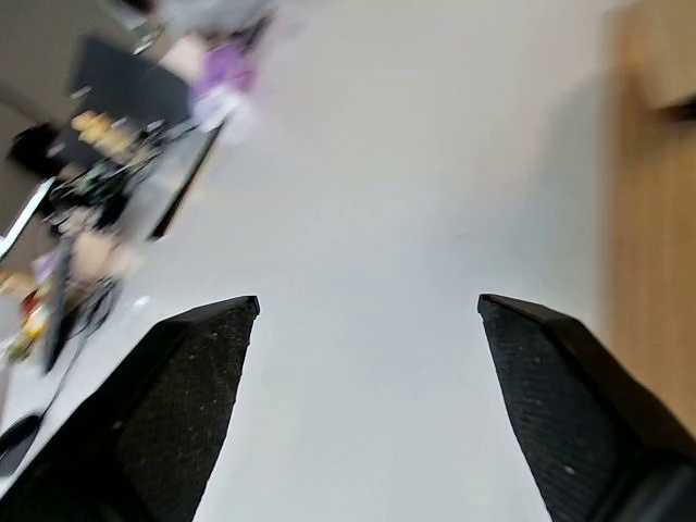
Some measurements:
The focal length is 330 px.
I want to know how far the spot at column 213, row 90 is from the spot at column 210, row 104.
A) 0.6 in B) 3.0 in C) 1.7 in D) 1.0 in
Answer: D) 1.0 in
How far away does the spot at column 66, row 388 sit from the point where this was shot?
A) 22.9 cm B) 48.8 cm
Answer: B) 48.8 cm
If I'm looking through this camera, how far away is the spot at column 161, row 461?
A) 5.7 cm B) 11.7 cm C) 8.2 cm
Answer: A) 5.7 cm
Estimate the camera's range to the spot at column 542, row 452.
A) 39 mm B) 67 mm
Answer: B) 67 mm
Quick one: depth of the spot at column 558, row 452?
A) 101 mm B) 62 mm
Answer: B) 62 mm
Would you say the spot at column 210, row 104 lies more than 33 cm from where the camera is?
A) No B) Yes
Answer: B) Yes
